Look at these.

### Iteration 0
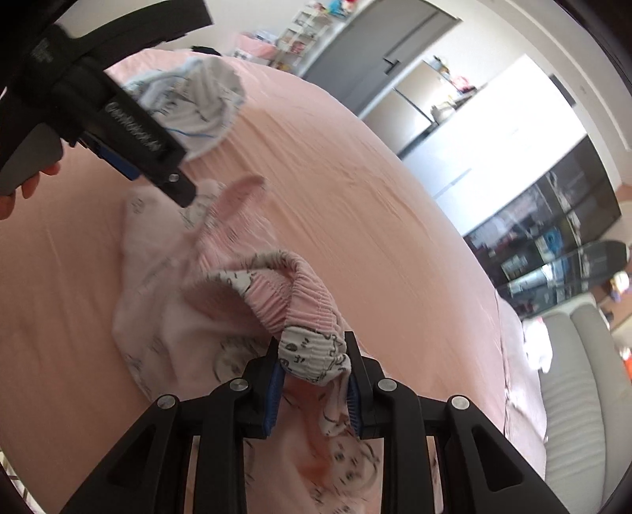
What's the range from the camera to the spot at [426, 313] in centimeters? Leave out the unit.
40.5
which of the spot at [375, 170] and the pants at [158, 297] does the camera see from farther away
spot at [375, 170]

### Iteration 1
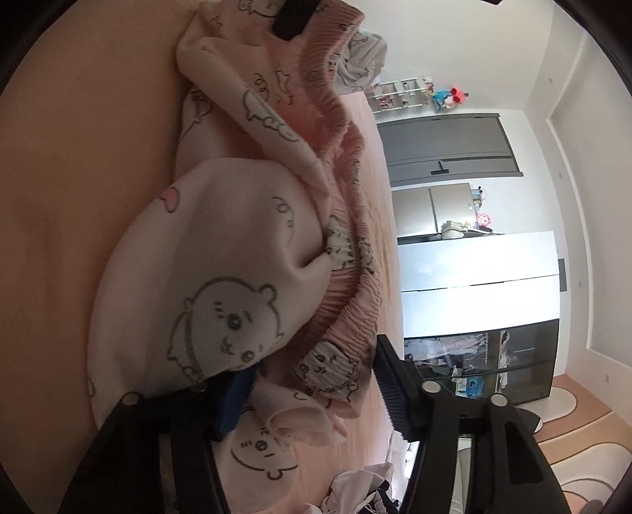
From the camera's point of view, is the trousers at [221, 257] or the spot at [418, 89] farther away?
spot at [418, 89]
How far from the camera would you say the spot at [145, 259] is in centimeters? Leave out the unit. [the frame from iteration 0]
13.7
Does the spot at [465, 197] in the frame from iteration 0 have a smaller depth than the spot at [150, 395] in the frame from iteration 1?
no
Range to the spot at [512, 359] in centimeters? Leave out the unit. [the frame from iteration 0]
63.6
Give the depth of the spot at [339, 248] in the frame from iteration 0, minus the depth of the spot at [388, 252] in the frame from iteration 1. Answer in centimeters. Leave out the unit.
-47.2
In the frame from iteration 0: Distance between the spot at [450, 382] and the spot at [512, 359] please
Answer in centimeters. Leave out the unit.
57.1
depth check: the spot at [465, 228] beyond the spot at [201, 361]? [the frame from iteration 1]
yes
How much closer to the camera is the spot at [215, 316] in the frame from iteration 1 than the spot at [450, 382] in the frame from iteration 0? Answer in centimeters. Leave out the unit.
27.2
